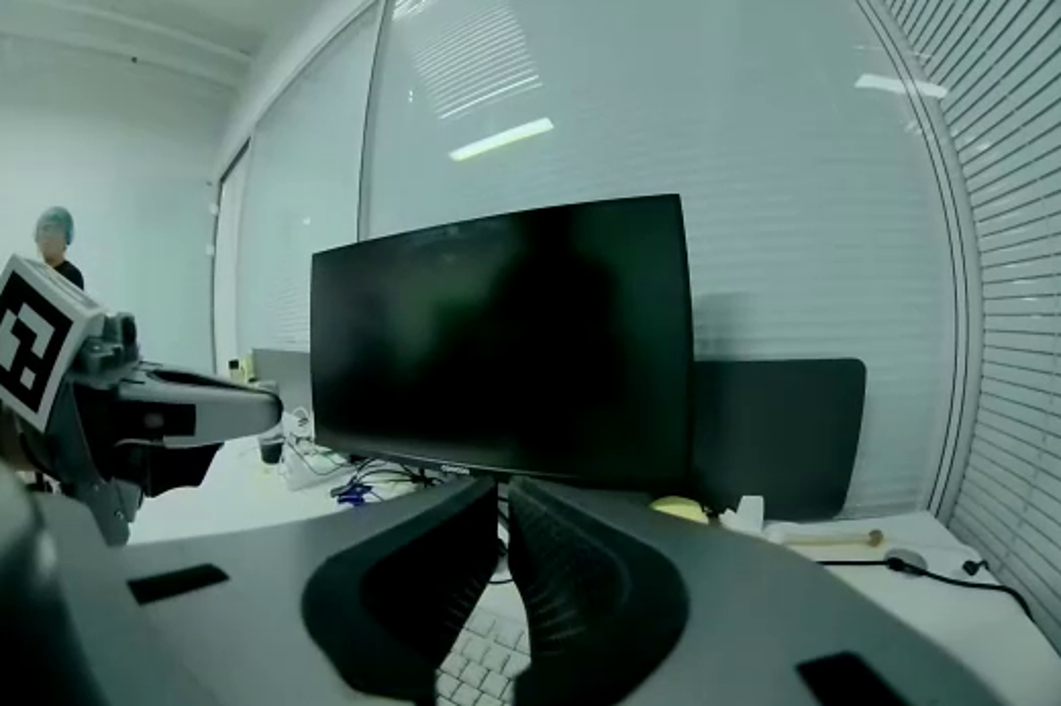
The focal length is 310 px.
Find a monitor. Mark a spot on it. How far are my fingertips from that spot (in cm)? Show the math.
Where the fingertips would meet: at (489, 478), depth ~ 10.7 cm
Monitor: at (527, 341), depth ~ 36.3 cm
Forward = object depth - fingertip depth = 36.3 - 10.7 = 25.6 cm
Right of the fingertips ~ 2.9 cm
Down from the fingertips ~ -4.3 cm
Total distance = sqrt(forward**2 + right**2 + down**2) = sqrt(25.6**2 + 2.9**2 + (-4.3)**2) = 26.1 cm
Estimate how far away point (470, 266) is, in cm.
37.8
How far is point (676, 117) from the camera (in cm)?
36.5
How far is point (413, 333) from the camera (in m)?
0.41
